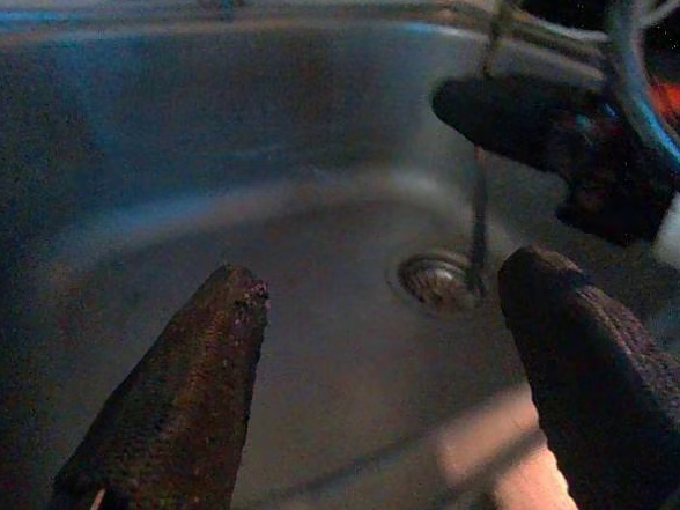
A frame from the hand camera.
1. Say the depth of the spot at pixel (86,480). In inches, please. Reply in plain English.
In camera coordinates, the spot at pixel (86,480) has a depth of 2.2 in.
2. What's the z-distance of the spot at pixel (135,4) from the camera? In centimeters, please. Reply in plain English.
Looking through the camera, the spot at pixel (135,4) is about 34.5 cm away.
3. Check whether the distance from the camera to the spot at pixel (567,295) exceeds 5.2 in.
no
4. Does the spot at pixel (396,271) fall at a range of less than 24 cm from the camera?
no
